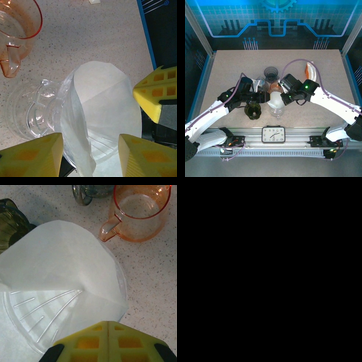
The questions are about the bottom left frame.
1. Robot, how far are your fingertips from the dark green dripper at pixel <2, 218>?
~260 millimetres
